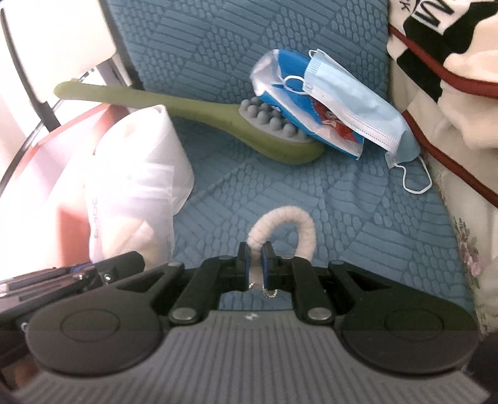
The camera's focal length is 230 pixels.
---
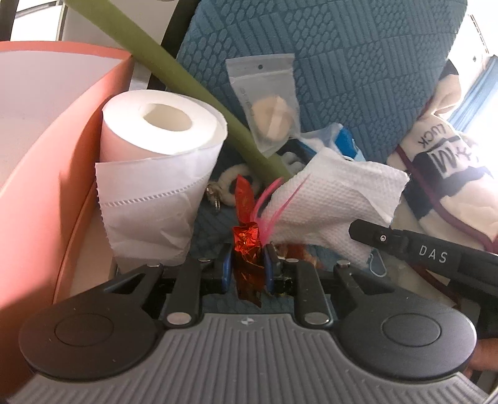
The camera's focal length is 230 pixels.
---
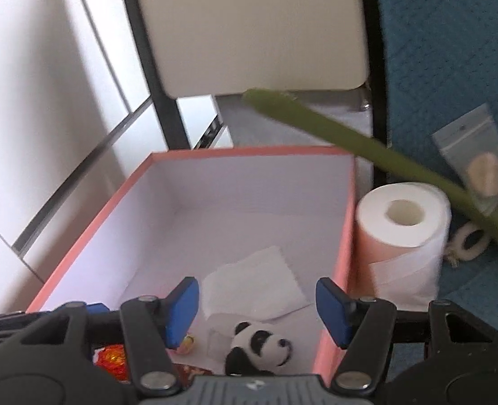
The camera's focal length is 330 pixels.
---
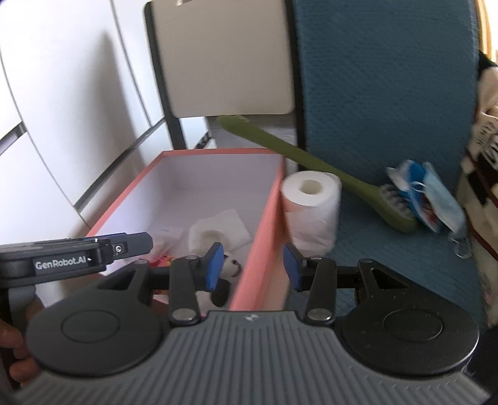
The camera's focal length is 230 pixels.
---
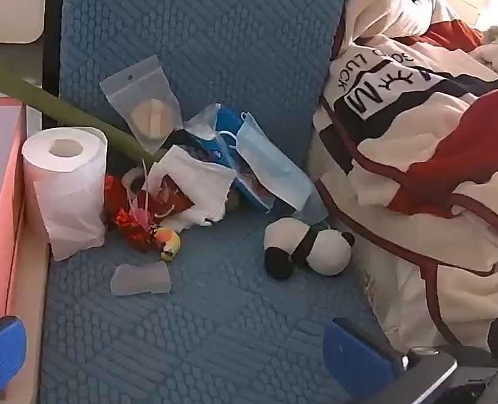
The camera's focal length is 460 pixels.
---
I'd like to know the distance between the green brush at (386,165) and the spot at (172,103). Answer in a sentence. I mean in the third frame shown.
That's roughly 0.329 metres.
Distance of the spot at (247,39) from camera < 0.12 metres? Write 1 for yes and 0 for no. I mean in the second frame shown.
0
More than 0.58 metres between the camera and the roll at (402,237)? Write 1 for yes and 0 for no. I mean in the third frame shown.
0
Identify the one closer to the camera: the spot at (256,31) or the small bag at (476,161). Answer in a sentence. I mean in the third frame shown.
The small bag at (476,161) is closer to the camera.
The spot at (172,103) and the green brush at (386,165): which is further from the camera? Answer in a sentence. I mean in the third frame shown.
The spot at (172,103), it's more distant.
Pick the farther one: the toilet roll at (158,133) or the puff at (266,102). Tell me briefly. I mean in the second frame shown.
Probably the puff.
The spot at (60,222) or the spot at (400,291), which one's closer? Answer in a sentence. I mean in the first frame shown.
The spot at (400,291) is closer to the camera.
